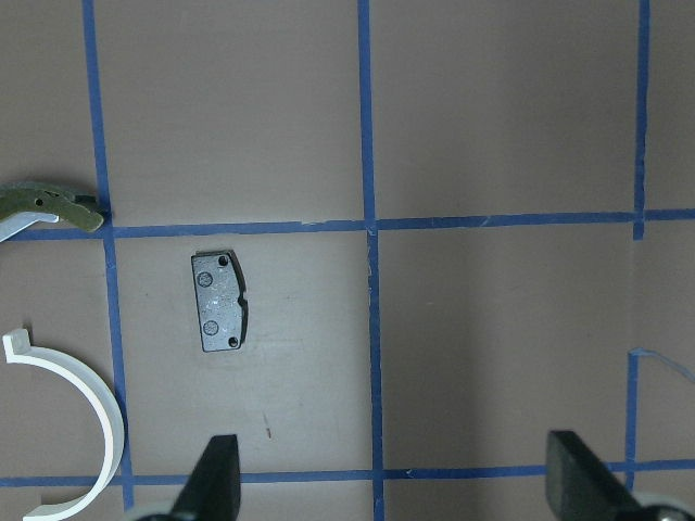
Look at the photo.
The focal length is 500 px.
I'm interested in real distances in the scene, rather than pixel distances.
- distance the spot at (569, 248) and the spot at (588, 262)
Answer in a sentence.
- The distance of the spot at (569, 248) from the spot at (588, 262) is about 0.9 inches.
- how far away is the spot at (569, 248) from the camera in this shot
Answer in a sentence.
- Along the camera's viewing axis, the spot at (569, 248) is 18.0 inches out.
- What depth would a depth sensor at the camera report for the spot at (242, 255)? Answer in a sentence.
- The spot at (242, 255) has a depth from the camera of 18.1 inches.
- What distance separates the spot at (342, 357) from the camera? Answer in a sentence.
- From where the picture was taken, the spot at (342, 357) is about 18.5 inches away.
